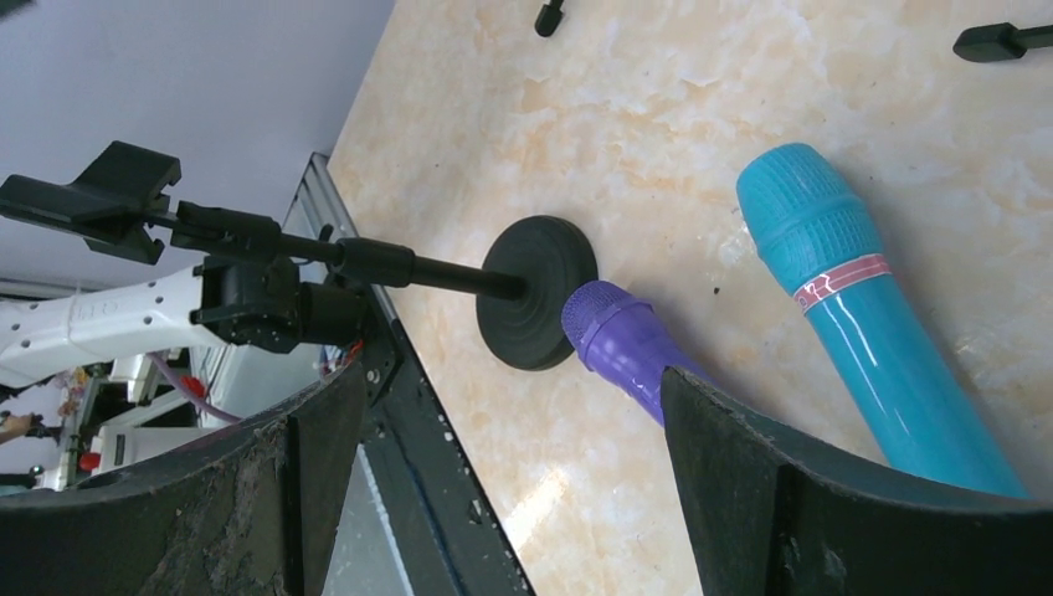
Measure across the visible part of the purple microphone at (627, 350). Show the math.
Actual size ≈ 4.3 cm
Opposite edges: (600, 376), (660, 320)
Size in pixels = √((660 − 600)² + (376 − 320)²) = 82 px
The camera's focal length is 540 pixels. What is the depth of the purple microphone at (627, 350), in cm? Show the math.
Distance = focal length × actual size ÷ size in pixels = 540 × 4.3 ÷ 82 = 28.3 cm
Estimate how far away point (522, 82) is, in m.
0.434
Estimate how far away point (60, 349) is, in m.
0.456
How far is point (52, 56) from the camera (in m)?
0.556
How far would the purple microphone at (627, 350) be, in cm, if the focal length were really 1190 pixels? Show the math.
Distance = focal length × actual size ÷ size in pixels = 1190 × 4.3 ÷ 82 = 62.4 cm
